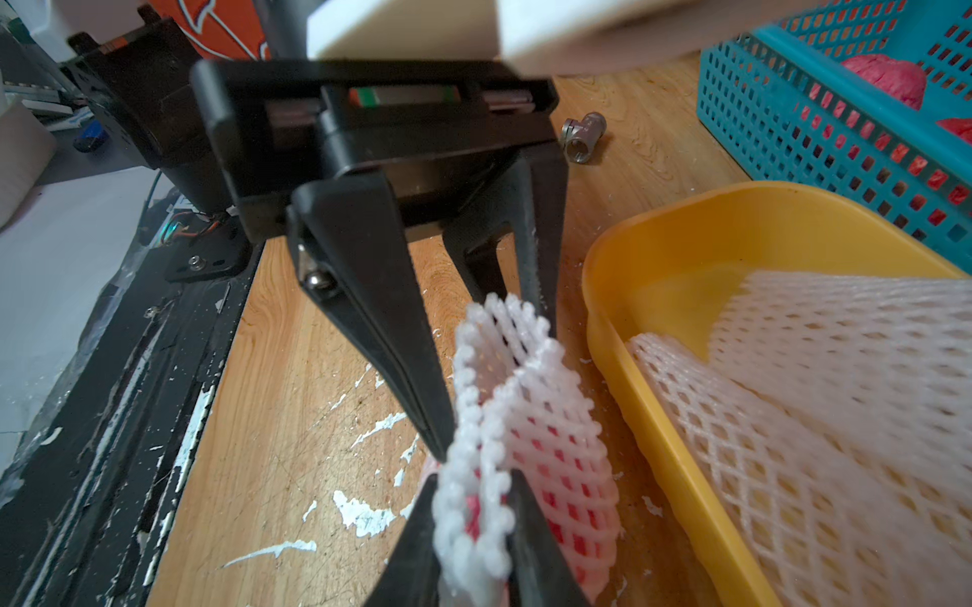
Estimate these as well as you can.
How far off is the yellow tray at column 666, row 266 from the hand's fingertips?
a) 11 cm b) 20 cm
b
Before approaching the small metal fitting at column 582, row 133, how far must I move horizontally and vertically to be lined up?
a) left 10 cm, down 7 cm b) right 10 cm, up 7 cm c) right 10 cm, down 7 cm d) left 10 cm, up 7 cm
b
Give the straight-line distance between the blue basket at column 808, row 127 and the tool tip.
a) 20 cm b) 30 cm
b
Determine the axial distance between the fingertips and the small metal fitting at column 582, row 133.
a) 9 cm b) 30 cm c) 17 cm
b
